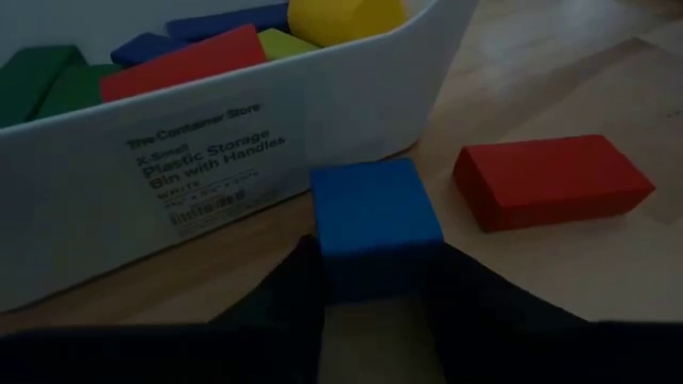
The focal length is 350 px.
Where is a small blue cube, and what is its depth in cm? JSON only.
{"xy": [376, 218], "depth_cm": 9.1}
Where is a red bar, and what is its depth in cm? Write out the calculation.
Pixel: (556, 180)
Endpoints: (461, 190), (639, 171)
Size in pixels = sqrt((639 - 461)^2 + (190 - 171)^2) = 179 px
Physical size: about 6.1 cm
Depth = focal length * physical size / size in pixels = 350 * 6.1 / 179 = 11.9 cm
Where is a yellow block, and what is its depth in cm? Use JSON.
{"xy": [328, 21], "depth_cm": 14.9}
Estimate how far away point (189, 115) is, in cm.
7.6
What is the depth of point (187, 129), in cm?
7.8
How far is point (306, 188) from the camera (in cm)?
12.3
